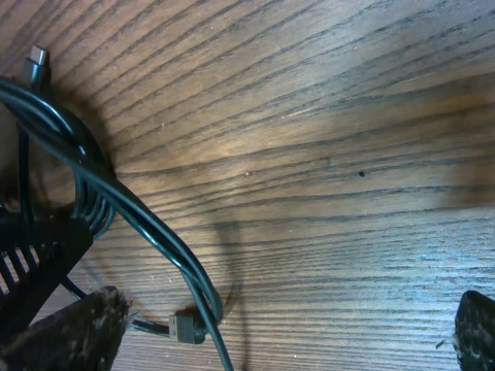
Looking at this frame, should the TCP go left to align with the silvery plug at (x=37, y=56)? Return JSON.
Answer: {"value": true}
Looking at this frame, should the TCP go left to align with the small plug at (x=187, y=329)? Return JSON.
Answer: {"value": true}
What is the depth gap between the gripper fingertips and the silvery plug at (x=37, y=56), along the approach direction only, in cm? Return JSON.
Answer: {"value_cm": 10.3}
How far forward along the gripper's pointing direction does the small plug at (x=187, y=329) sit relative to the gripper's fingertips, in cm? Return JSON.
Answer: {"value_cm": 6.0}
